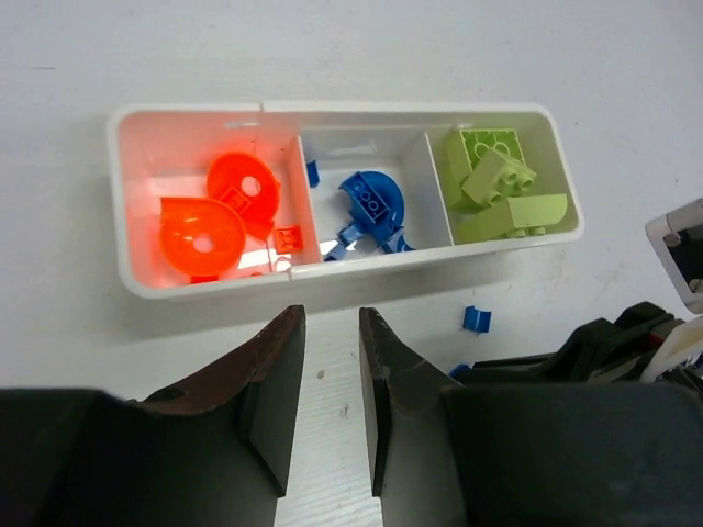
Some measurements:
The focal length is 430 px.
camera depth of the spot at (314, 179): 11.2 in.
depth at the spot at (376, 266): 8.9 in.
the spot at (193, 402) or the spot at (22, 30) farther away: The spot at (22, 30).
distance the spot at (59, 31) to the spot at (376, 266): 9.8 in.
